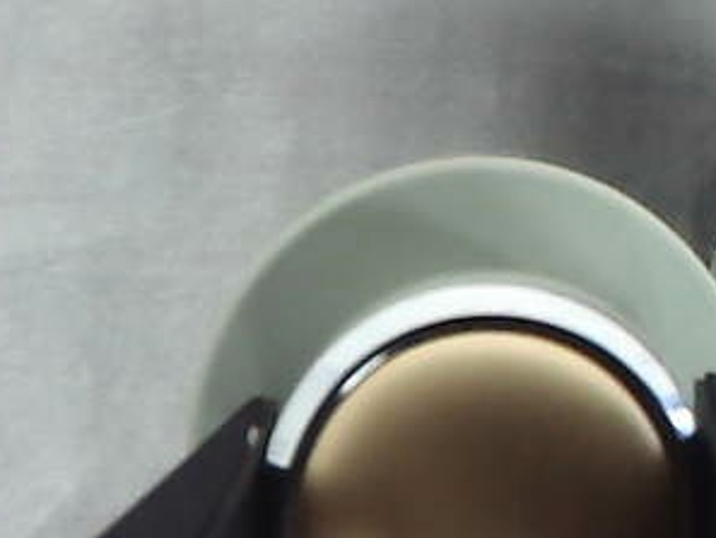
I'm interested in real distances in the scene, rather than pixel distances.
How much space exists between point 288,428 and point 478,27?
12.52 inches

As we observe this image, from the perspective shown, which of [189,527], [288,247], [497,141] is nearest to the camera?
[189,527]

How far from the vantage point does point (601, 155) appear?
39.9 cm

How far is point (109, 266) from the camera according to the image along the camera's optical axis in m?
0.424

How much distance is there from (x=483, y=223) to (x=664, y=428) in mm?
30

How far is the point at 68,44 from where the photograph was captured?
43.2 cm

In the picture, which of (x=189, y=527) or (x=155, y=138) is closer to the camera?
(x=189, y=527)

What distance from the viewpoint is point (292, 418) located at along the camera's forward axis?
0.111m

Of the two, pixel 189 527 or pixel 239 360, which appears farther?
pixel 239 360

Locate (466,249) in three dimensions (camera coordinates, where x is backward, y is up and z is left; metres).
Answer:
(-0.121, 0.002, -0.012)

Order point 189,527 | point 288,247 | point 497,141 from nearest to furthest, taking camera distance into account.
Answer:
point 189,527 → point 288,247 → point 497,141

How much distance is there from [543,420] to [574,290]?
1.4 cm

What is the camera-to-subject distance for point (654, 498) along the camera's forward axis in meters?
0.107

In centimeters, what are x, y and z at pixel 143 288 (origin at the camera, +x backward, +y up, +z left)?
(-42.2, -0.6, 7.8)

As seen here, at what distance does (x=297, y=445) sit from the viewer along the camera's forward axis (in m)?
0.111

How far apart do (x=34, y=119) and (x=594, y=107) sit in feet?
0.694

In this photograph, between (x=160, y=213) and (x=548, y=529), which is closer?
(x=548, y=529)

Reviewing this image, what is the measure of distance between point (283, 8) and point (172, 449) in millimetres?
168

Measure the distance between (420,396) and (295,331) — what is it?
0.024m

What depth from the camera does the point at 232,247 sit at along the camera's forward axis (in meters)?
0.418

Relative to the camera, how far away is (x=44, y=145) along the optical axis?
0.431 metres

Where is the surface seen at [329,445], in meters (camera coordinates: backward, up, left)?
(-0.110, -0.017, 0.003)

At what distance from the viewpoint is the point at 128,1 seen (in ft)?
1.410
